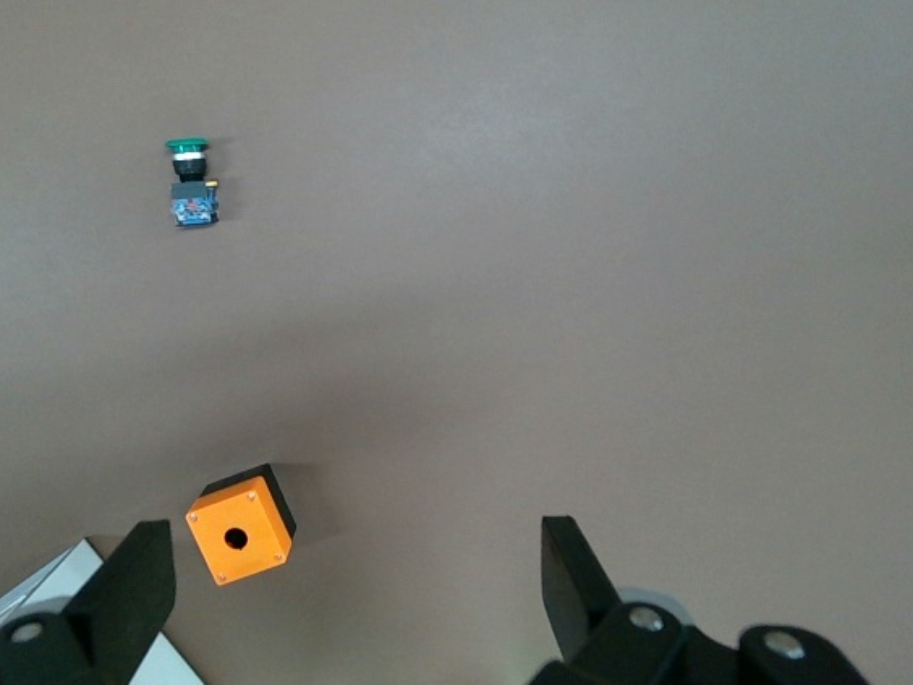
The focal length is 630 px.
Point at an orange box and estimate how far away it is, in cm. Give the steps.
Location: (242, 522)
Opposite edges: (223, 480), (261, 570)
Size in the image = √((261 − 223)² + (570 − 480)²) = 98 px
Actual size ≈ 9.3 cm
Distance = focal length × actual size ÷ size in the image = 630 × 9.3 ÷ 98 = 59.8 cm
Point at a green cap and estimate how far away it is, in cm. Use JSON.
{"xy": [195, 143], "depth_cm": 56.5}
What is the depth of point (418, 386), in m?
0.619
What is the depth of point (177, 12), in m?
0.568
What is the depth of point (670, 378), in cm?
61.3
